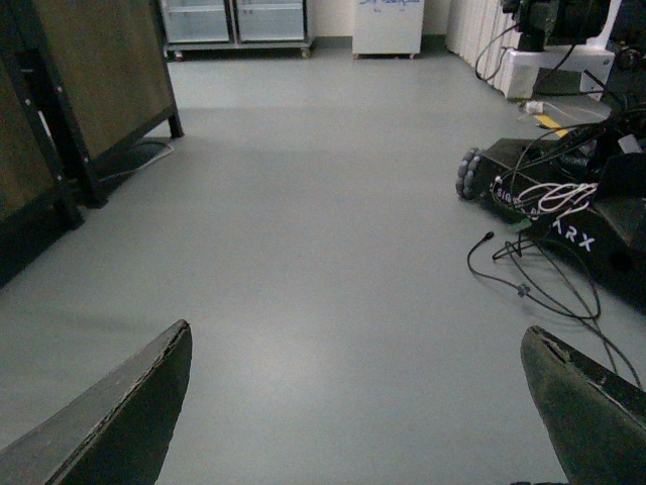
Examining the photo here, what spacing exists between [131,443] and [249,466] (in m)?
0.569

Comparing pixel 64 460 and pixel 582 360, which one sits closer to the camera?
pixel 64 460

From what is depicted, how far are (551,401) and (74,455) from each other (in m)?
0.092

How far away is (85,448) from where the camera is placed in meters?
0.062

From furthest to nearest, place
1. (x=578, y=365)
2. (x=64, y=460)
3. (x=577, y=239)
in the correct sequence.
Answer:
(x=577, y=239) > (x=578, y=365) > (x=64, y=460)

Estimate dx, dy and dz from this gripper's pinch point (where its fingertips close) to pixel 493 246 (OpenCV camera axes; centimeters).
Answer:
(41.6, -2.6, 90.2)

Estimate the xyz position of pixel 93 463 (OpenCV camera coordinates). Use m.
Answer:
(-0.037, 0.034, 0.063)

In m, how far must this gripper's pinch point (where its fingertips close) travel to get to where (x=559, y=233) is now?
0.931

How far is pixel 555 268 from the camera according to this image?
3.012 ft

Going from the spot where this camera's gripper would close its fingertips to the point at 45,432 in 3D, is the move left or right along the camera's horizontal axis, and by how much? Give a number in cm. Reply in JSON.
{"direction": "left", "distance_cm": 5.2}

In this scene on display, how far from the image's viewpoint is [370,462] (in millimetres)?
574

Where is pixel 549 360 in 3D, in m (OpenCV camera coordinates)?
(0.050, 0.025, 0.088)

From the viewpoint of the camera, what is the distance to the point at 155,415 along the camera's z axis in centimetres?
8.1

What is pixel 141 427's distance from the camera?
76mm

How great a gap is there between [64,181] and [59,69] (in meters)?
0.291

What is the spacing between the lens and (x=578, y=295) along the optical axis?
836 mm

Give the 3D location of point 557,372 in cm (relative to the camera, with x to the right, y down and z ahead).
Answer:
(5.0, 2.7, 8.6)

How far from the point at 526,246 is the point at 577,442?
1.024m

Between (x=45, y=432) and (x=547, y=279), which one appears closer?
(x=45, y=432)

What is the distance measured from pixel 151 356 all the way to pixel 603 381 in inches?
3.52

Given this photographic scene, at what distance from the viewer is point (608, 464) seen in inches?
2.91

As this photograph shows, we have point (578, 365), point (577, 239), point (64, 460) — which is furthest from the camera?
point (577, 239)

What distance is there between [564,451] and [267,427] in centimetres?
59.3

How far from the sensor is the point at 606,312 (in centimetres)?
79.1

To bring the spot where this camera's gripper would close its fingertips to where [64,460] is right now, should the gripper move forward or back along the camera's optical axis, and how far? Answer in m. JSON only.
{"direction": "back", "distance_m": 0.042}

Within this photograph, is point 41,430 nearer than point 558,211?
Yes

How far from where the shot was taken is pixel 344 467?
1.869 feet
